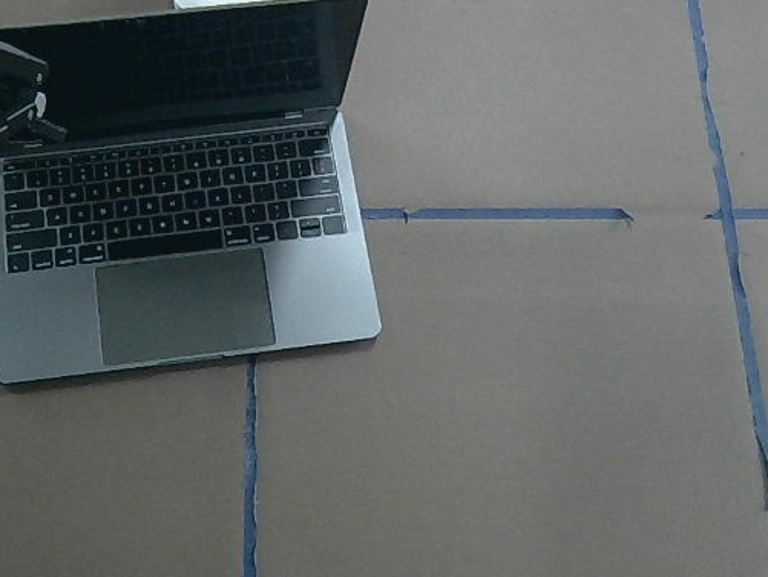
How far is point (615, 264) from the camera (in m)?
0.890
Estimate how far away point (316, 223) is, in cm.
89.0
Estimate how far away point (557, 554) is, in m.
0.796
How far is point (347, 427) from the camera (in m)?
0.833
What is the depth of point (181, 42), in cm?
90.8
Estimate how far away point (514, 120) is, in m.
0.932
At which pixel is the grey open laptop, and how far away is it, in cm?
(160, 186), 89.5 cm
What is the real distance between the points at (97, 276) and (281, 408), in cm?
18.4
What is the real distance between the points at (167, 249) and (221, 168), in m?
0.086
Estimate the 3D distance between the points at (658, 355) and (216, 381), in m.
0.353
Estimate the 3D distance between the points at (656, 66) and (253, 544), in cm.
55.2
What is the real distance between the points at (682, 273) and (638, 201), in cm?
7.1
